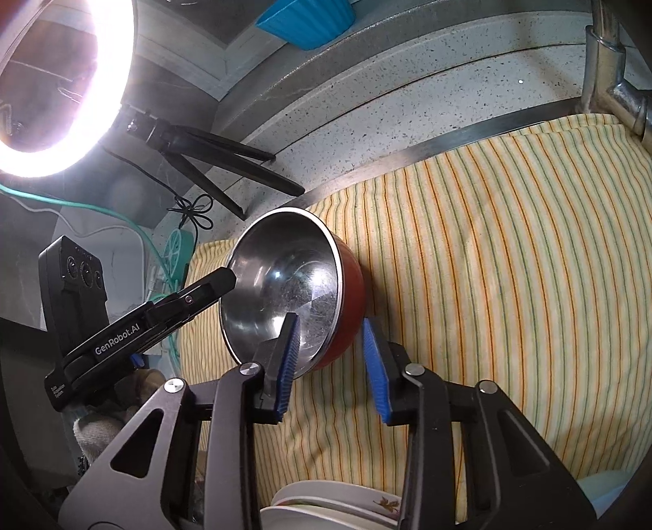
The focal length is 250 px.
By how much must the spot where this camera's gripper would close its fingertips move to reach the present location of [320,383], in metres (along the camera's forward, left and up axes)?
(0.045, 0.007, -0.055)

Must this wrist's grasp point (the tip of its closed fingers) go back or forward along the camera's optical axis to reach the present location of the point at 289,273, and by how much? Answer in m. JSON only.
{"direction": "forward", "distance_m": 0.055}

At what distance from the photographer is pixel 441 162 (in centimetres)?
16.3

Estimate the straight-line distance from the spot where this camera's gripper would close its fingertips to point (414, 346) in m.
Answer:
0.056

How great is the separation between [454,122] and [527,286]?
164 mm

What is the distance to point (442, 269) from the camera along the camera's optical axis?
0.472ft

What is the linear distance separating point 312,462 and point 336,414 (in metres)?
0.060

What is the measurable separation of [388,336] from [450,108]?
21.6 cm

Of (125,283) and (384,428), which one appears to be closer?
(384,428)

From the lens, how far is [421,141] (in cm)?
20.6

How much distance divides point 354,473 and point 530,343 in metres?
0.154

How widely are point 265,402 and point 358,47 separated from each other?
11.69 inches

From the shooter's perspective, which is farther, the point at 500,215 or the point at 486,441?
the point at 500,215

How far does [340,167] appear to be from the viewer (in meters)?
0.258

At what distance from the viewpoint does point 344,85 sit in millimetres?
232

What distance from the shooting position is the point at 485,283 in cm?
12.6

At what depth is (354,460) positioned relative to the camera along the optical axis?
0.144 m

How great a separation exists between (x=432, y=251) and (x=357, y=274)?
5.4cm

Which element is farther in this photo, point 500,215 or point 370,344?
point 500,215

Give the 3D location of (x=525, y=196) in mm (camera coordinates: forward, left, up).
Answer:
(118, -123, 40)

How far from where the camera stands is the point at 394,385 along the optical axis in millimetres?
73

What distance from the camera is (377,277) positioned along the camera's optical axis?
0.170 m

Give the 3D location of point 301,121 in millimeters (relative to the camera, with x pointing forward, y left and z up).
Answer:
(281, 33, 173)

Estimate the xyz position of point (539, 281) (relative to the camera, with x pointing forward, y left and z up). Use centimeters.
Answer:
(10.5, -12.0, -1.2)

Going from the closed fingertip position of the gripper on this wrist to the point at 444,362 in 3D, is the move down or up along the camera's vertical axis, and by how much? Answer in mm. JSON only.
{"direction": "down", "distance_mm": 24}

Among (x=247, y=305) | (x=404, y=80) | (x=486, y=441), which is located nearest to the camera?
(x=486, y=441)

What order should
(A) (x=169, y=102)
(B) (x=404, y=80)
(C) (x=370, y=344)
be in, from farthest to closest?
(A) (x=169, y=102)
(B) (x=404, y=80)
(C) (x=370, y=344)
